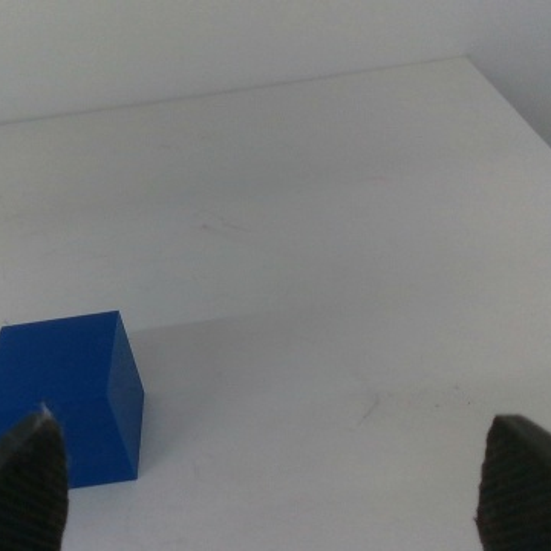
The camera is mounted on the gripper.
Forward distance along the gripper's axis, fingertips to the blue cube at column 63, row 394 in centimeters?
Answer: 11.9 cm
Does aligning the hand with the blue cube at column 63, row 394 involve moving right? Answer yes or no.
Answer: No
